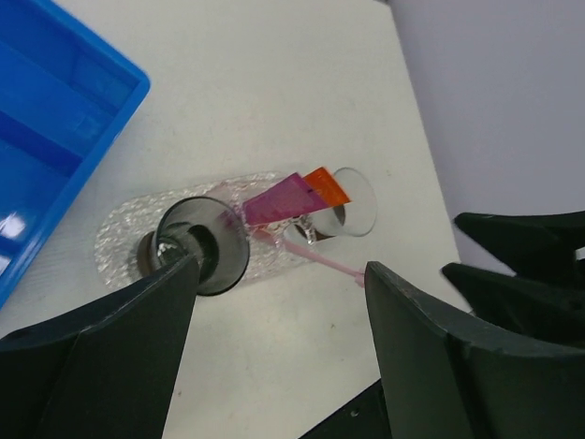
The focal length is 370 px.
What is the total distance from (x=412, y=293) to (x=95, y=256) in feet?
1.070

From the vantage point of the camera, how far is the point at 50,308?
31.4 centimetres

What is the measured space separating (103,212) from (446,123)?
2.372ft

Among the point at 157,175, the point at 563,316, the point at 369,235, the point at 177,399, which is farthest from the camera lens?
the point at 369,235

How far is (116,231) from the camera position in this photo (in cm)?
36.1

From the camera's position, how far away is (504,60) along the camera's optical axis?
2.355ft

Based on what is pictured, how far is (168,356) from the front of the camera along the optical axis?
0.380 feet

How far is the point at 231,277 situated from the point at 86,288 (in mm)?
140

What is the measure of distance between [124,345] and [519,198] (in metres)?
0.814

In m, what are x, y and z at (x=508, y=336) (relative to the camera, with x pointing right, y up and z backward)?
(0.044, -0.024, -0.074)

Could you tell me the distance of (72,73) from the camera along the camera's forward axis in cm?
34.0

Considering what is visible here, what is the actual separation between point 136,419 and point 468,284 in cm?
23.9

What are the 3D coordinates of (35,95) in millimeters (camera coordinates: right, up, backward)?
(-239, 115, -339)

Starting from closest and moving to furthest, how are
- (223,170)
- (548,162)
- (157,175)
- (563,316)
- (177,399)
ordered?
(563,316) → (177,399) → (157,175) → (223,170) → (548,162)

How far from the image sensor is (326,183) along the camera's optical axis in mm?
350

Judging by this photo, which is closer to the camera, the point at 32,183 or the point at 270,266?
the point at 32,183

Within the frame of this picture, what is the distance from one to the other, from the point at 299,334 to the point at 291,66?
1.315 ft

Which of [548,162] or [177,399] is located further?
[548,162]

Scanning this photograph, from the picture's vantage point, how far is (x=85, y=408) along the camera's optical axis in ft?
0.234

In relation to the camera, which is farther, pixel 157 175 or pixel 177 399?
pixel 157 175

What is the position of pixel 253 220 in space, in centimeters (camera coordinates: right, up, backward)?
(-4.0, -0.1, -37.9)

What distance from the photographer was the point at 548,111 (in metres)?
0.679

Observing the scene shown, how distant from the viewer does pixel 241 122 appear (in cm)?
49.2
